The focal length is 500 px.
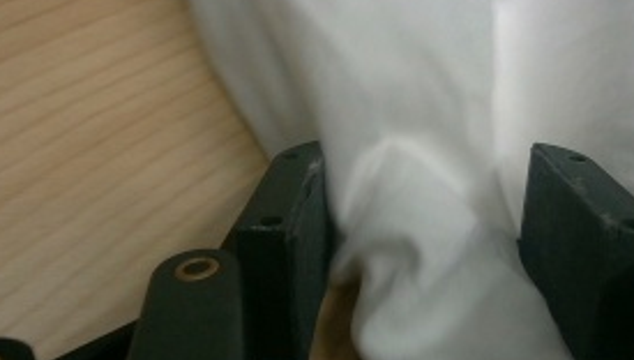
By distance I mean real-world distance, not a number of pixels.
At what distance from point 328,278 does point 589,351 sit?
0.05 meters

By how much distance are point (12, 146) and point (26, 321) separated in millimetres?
36

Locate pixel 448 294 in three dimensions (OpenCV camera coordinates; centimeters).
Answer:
(2.4, 2.0, 8.8)

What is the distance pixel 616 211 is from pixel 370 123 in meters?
0.05

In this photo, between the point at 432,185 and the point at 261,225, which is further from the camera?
the point at 432,185

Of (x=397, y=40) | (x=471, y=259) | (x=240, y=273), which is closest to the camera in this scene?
(x=240, y=273)

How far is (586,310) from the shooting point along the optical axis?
72mm

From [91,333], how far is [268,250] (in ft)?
0.17

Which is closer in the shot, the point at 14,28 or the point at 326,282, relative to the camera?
the point at 326,282

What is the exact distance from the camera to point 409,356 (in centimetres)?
8.4

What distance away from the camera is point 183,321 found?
61 millimetres

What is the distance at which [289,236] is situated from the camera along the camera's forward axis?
0.07 metres

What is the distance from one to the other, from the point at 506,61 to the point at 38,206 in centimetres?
12.7

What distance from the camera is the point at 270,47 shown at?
112 mm

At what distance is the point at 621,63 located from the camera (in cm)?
13.6

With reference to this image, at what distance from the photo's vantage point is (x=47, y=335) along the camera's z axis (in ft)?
0.33

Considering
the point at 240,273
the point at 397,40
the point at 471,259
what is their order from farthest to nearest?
the point at 397,40 → the point at 471,259 → the point at 240,273

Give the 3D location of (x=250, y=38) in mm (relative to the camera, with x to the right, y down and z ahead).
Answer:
(-15, -32, 116)

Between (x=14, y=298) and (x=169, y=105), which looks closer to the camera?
(x=14, y=298)

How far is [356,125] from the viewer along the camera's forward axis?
0.330ft

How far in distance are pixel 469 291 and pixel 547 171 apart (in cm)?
2.6

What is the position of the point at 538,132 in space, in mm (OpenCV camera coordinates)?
(60, -13, 128)

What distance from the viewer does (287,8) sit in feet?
0.36
